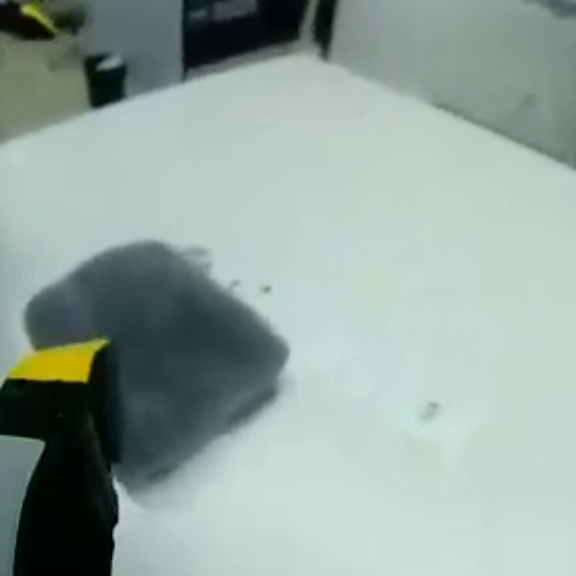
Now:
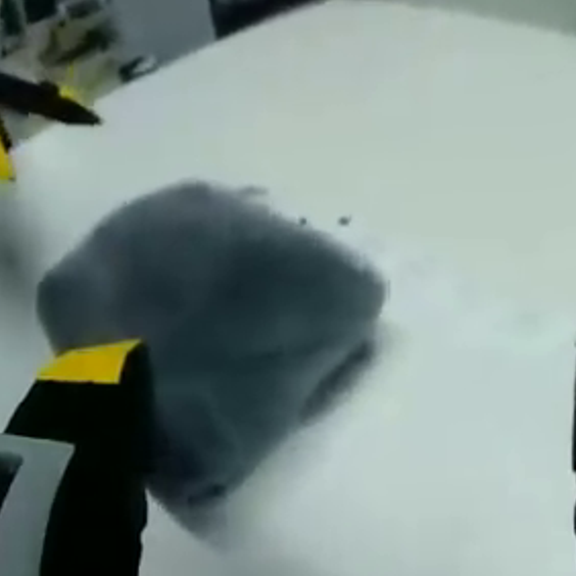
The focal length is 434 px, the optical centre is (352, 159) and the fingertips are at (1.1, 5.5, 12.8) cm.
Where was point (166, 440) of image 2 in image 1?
[124, 433]
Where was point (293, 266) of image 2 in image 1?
[220, 321]
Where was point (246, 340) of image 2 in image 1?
[183, 373]
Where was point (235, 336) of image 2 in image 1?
[176, 369]
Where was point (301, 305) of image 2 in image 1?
[222, 353]
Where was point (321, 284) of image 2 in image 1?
[239, 340]
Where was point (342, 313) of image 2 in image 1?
[251, 366]
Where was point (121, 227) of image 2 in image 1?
[92, 273]
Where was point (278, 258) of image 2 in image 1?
[210, 312]
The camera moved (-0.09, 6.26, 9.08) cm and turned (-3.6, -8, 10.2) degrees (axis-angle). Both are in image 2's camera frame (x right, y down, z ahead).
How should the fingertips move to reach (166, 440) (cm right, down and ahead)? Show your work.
Same point in image 1: (124, 433)
Lens distortion: too large to triangulate
Depth by eye ≈ 15.2 cm
Right of the camera ≈ -8.4 cm
Down from the camera ≈ 12.7 cm
From the fingertips = (right, down, depth) − fingertips = (-8.4, 12.7, 15.2) − (1.1, 5.5, 12.8) = (-9.5, 7.2, 2.4) cm
Is that point where the fingertips would close? no
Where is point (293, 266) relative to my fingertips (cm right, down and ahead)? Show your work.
Same point in image 1: (220, 321)
Lens distortion: too large to triangulate
Depth by eye ≈ 23.2 cm
Right of the camera ≈ -3.3 cm
Down from the camera ≈ 5.9 cm
From the fingertips = (right, down, depth) − fingertips = (-3.3, 5.9, 23.2) − (1.1, 5.5, 12.8) = (-4.4, 0.4, 10.4) cm
Is that point where the fingertips would close? no
